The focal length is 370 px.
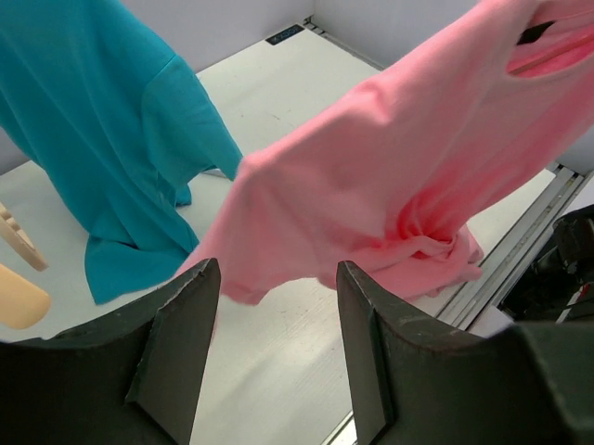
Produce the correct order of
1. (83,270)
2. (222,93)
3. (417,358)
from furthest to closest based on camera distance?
(222,93), (83,270), (417,358)

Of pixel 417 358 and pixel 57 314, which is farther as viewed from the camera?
pixel 57 314

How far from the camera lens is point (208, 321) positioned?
13.1 cm

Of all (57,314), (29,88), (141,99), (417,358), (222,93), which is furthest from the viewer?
(222,93)

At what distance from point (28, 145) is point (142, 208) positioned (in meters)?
0.17

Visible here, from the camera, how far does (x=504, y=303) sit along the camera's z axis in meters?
0.54

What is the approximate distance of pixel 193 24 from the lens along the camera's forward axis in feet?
2.49

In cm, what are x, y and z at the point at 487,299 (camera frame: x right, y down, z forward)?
(29.9, 11.2, 54.7)

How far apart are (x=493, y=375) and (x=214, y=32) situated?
0.91 metres

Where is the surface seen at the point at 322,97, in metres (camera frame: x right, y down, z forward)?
(0.070, -0.277, 0.784)

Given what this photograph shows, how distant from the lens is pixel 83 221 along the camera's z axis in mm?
531

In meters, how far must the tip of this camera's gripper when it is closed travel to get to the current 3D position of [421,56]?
0.11

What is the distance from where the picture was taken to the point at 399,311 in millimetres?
90

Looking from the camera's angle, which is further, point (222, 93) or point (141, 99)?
point (222, 93)

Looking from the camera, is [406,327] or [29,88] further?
[29,88]

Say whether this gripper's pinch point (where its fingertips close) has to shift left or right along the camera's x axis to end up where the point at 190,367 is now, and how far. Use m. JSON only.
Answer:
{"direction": "left", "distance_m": 0.024}

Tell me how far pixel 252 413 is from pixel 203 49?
0.74 m

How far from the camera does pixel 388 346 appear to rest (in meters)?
0.07

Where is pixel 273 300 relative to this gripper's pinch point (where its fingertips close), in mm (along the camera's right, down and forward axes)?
(-20, 95, 395)

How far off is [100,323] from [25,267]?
24.19 inches

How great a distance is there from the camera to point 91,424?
2.44 inches

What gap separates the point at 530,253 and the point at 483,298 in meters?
0.13

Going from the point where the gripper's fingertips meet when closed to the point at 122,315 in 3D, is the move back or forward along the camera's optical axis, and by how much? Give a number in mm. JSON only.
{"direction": "back", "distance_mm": 61}

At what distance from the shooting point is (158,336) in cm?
8.4

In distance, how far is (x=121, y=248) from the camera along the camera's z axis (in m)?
0.55

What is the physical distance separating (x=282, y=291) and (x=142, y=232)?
22.6 cm

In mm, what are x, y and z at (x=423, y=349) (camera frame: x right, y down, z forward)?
(20, 19, 55)
